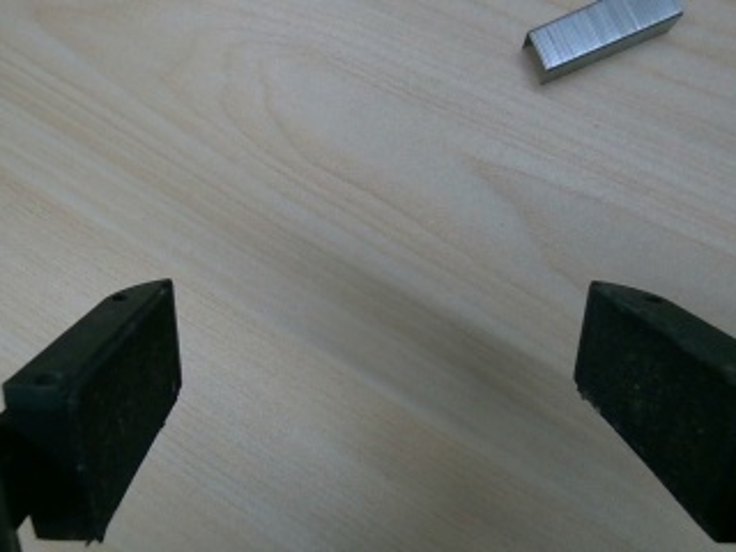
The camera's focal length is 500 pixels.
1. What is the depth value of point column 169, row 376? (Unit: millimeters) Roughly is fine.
91 millimeters.
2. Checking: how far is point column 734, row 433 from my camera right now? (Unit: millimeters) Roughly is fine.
67 millimeters.
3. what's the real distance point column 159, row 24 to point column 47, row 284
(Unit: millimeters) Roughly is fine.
92 millimeters.
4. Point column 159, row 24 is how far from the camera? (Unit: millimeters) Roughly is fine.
157 millimeters.
